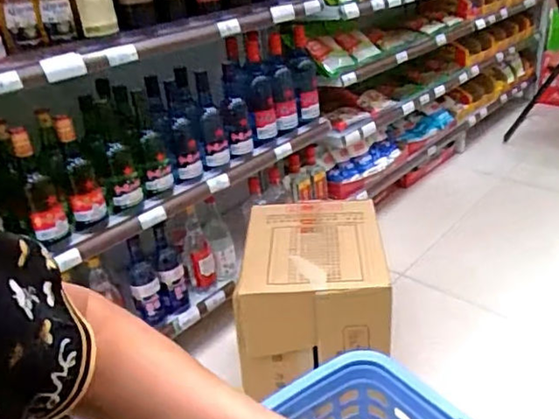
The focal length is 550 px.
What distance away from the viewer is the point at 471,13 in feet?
8.612

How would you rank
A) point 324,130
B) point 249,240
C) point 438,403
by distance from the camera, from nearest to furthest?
point 438,403 → point 249,240 → point 324,130

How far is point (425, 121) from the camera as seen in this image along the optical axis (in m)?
2.477

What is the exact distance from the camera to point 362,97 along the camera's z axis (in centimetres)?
199.6

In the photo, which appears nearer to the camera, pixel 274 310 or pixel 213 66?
pixel 274 310

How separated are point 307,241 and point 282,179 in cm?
45.1

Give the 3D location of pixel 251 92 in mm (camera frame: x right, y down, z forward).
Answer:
(-74, -323, 1495)

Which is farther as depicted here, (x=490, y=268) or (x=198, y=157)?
(x=490, y=268)

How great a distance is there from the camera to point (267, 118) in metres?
1.468

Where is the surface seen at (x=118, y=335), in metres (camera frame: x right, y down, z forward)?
(-0.117, 0.092, 0.426)

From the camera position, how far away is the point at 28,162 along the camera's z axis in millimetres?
1096

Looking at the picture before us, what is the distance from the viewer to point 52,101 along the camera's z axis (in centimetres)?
111.9

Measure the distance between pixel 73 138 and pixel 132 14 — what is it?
0.877ft

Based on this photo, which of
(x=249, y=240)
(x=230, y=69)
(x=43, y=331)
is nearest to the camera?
(x=43, y=331)

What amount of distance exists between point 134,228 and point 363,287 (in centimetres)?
52.5

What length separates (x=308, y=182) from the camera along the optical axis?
1.734 meters

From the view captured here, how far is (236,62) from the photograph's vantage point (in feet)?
4.665

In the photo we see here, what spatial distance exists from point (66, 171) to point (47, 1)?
327 millimetres

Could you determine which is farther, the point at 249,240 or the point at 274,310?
the point at 249,240

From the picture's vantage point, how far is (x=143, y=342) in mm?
425

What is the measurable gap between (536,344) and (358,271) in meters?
0.872

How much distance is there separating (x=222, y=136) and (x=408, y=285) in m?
0.871

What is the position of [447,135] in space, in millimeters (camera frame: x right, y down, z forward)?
(812, -358, 2548)
